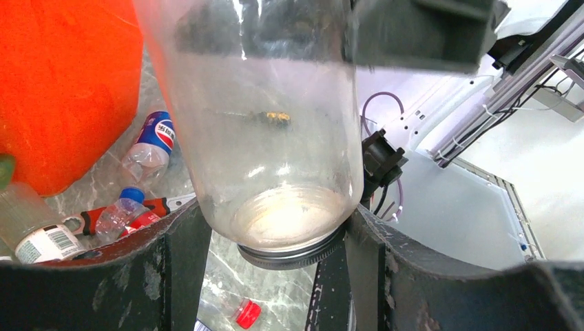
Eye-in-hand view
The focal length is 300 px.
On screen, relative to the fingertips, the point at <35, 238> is lower.
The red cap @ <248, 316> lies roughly 27.8 cm from the fingertips.
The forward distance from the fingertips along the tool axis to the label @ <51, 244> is 5.5 cm.
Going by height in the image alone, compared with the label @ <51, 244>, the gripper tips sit higher.
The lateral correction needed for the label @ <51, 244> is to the left.
